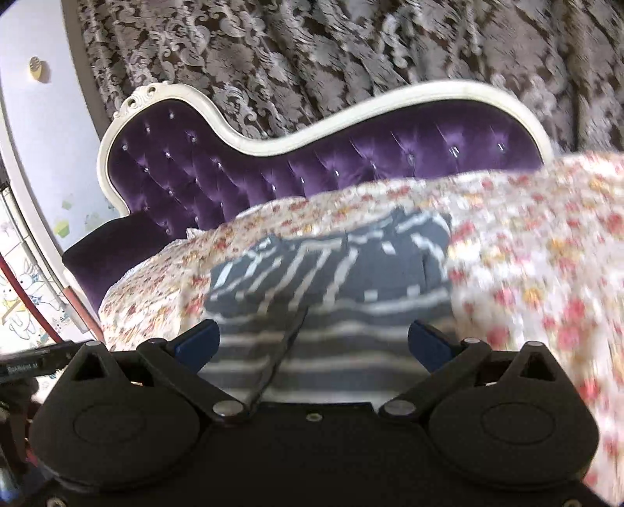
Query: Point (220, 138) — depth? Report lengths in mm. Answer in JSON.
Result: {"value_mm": 797}
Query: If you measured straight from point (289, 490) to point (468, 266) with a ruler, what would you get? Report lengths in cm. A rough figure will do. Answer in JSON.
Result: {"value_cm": 33}
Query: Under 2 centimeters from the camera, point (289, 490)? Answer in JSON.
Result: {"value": false}
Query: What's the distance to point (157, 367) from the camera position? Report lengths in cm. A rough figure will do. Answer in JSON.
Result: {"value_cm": 7}
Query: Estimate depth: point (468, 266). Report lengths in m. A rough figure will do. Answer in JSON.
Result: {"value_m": 0.31}
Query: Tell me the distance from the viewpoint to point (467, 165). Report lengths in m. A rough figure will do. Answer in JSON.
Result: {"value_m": 0.53}
